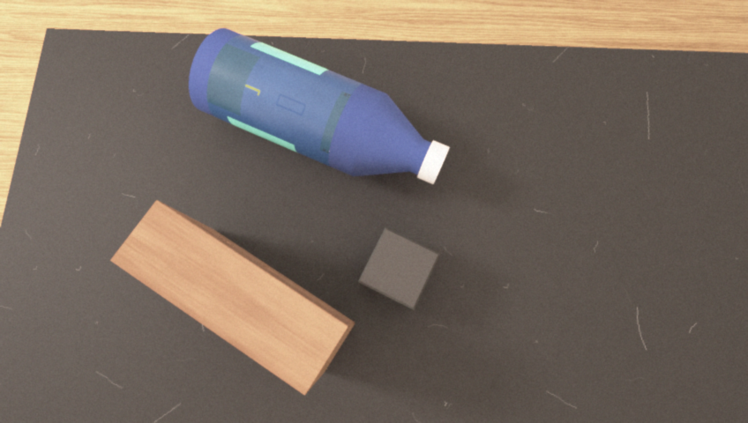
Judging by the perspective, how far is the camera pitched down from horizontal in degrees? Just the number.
77
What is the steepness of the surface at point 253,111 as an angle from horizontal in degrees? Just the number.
50
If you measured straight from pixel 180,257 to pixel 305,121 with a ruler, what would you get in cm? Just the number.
12.3
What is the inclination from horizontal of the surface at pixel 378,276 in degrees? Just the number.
0
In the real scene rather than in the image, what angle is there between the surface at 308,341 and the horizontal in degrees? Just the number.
0
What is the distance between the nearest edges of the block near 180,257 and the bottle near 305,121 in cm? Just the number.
7.8
